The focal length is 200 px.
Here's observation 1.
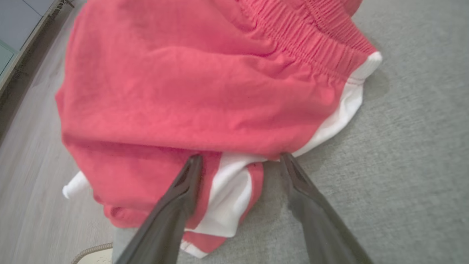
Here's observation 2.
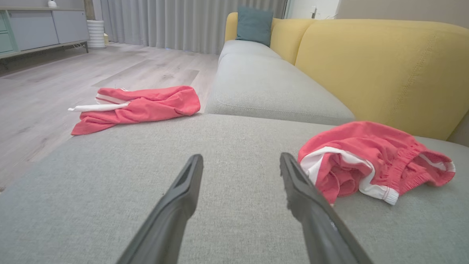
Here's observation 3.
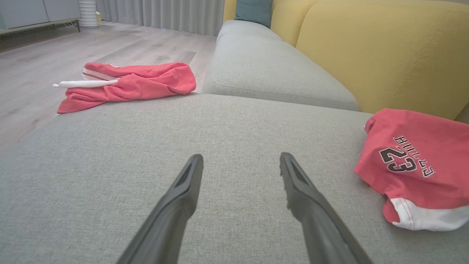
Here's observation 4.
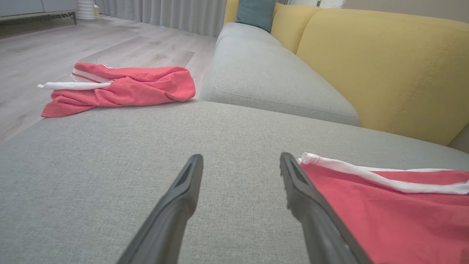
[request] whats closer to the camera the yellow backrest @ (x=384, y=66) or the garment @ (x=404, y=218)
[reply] The garment.
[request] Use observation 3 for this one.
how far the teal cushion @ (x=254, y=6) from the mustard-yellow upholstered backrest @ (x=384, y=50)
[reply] 220.6 cm.
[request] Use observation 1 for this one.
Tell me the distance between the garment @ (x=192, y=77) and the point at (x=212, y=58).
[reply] 1.4 cm.
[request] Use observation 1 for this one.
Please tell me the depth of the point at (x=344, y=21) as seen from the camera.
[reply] 11.0 cm.
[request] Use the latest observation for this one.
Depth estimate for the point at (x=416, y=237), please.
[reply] 20.3 cm.
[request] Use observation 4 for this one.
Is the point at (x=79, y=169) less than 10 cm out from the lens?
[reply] No.
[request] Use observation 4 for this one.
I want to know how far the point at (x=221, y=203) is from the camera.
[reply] 20.8 cm.
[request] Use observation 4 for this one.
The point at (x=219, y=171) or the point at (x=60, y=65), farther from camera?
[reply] The point at (x=60, y=65).
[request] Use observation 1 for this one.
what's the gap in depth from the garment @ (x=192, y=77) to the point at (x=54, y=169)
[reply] 79.6 cm.
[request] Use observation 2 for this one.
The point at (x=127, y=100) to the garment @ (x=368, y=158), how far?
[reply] 46.0 cm.
